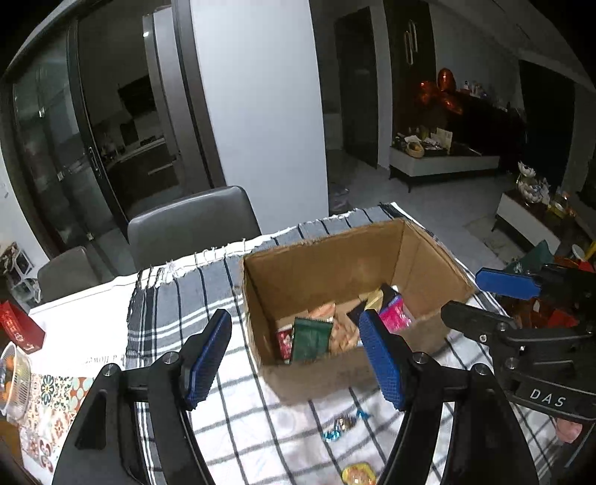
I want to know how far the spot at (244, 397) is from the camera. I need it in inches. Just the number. 10.7
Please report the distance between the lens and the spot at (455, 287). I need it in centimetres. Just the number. 21.7
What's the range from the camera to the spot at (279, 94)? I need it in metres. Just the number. 0.958
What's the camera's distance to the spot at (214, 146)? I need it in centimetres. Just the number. 104.0
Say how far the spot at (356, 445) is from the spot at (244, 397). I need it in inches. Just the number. 6.6
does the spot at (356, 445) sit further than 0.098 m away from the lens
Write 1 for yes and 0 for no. 1
